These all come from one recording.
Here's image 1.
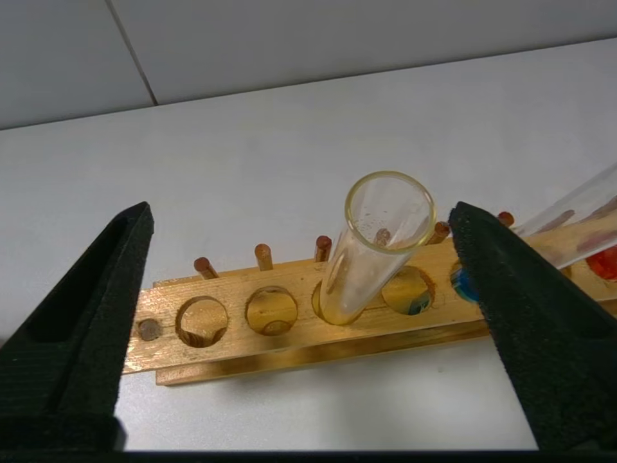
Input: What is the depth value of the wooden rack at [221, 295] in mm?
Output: approximately 183 mm
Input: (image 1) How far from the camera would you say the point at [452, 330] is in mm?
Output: approximately 252 mm
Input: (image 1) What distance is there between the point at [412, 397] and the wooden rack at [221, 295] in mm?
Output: approximately 140 mm
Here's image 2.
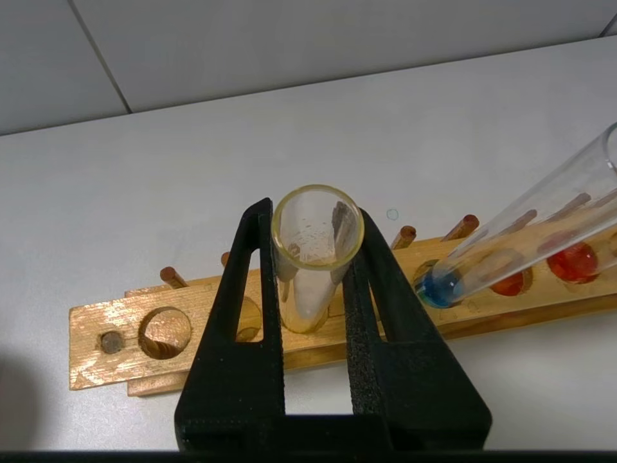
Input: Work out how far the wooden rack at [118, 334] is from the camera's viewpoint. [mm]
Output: approximately 174 mm
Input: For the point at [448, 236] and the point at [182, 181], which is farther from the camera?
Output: the point at [182, 181]
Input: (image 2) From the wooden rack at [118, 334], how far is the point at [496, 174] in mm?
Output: approximately 273 mm
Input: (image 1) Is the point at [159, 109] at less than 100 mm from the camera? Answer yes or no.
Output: no
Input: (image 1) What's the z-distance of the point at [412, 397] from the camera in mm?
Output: approximately 251 mm
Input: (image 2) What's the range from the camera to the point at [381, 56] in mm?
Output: approximately 343 mm
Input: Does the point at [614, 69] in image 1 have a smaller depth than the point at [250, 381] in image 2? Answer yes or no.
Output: no
